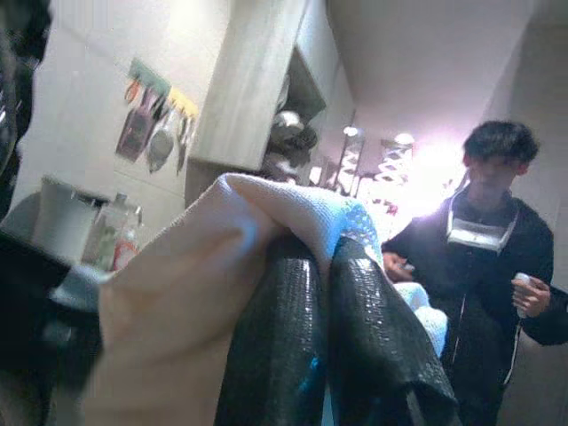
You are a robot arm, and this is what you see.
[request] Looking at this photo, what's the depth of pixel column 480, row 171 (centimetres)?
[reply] 116.1 cm
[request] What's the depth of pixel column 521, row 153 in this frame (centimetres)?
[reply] 111.6 cm
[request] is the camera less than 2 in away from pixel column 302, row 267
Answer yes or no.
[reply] no
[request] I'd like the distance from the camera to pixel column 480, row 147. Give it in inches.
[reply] 45.6 in
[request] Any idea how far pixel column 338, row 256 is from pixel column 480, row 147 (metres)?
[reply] 1.258 m
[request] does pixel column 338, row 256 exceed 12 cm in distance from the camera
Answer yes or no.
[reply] no
